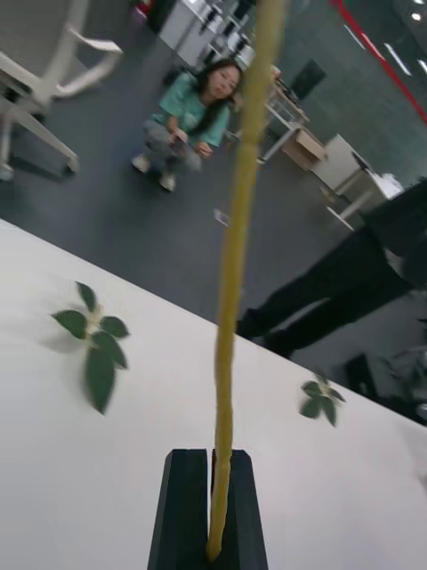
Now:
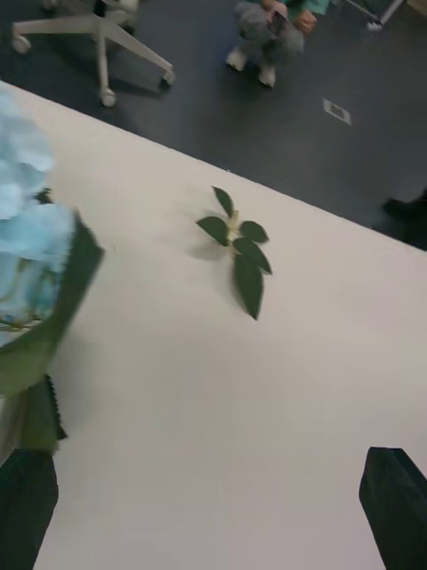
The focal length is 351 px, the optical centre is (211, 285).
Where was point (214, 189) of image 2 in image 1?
[79, 284]
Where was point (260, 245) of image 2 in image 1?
[119, 340]
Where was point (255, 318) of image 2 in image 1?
[101, 412]
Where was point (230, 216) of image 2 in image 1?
[92, 311]
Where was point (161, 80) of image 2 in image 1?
[65, 167]
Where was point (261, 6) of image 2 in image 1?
[166, 129]
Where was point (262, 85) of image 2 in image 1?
[162, 188]
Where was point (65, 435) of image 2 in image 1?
out of view
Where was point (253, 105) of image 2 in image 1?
[151, 203]
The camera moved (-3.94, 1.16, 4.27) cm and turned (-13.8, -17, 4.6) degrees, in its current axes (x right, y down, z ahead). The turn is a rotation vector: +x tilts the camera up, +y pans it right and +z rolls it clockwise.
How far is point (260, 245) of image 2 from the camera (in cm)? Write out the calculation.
Match in image 1: (119, 340)
Lens distortion: small
With the camera's turn undone = (119, 340) rotated by (13.8, 17, -4.6) degrees = (227, 257)
Parallax in x = 227 - 260 = -33 px
Pixels from centre = 227 - 211 = 16 px
Depth = (focal length * move right - pixels from centre * move ahead) / parallax = (351 * (-3.94) - 16 * 4.27) / (-33) = (-1382.94 - 68.32) / (-33) = -1451.26 / (-33) = 44.0 cm
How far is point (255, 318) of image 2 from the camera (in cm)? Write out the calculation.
Match in image 1: (101, 412)
Lens distortion: small
With the camera's turn undone = (101, 412) rotated by (13.8, 17, -4.6) degrees = (218, 322)
Parallax in x = 218 - 255 = -37 px
Pixels from centre = 218 - 211 = 7 px
Depth = (focal length * move right - pixels from centre * move ahead) / parallax = (351 * (-3.94) - 7 * 4.27) / (-37) = (-1382.94 - 29.89) / (-37) = -1412.83 / (-37) = 38.2 cm
